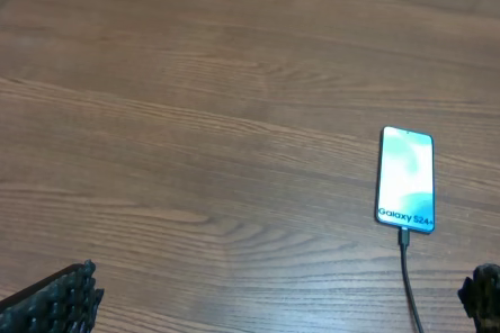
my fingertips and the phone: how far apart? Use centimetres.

43.1

